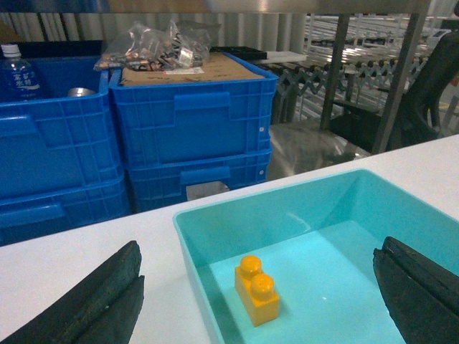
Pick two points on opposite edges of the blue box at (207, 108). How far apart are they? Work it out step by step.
Real size ≈ 30.3 cm
Edge pixels: (119, 120), (272, 100)
Size in pixels = √((272 - 119)² + (120 - 100)²) = 154 px
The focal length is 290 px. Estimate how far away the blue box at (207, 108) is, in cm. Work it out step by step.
Distance from the camera = focal length · real size / size in pixels = 290 · 30.3 / 154 = 57.1 cm
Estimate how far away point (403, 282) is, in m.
0.09
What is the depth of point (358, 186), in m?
0.47
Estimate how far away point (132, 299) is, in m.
0.09
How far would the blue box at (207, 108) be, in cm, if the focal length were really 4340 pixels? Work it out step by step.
Distance from the camera = focal length · real size / size in pixels = 4340 · 30.3 / 154 = 853.9 cm
